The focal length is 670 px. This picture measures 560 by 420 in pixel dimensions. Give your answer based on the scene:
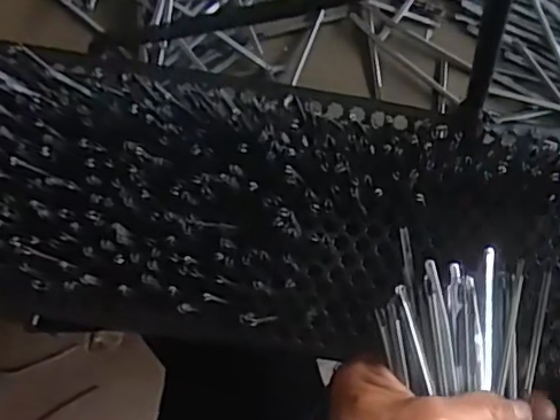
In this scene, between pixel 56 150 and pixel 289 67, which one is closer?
pixel 56 150

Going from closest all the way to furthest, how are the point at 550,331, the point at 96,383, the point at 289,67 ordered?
the point at 550,331 → the point at 289,67 → the point at 96,383

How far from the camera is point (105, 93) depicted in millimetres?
376

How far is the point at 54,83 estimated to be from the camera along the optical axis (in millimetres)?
382

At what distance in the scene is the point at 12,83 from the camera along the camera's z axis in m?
0.38

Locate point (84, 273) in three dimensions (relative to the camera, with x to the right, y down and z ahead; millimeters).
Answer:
(-90, 33, 357)

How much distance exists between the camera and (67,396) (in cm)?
97.3

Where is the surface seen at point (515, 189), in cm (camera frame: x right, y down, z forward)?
(13.0, -1.2, 35.4)

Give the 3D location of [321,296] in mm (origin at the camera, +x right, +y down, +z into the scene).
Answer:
(25, 48, 369)

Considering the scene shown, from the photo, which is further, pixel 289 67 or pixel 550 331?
pixel 289 67

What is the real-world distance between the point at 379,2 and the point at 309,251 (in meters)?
0.20

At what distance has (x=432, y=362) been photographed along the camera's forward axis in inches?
11.20

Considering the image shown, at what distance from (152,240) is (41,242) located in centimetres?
5.3

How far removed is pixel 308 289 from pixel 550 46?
24.1 centimetres

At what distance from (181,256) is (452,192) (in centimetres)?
14.5

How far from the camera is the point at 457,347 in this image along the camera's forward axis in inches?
11.44

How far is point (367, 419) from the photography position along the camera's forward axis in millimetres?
266

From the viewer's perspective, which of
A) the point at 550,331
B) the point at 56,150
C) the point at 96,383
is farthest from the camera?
the point at 96,383

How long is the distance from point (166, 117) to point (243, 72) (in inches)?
5.17

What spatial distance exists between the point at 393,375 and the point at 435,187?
120 mm

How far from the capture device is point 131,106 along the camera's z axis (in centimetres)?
36.8

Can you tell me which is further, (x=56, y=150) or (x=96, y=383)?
(x=96, y=383)

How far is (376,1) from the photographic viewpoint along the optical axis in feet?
1.57
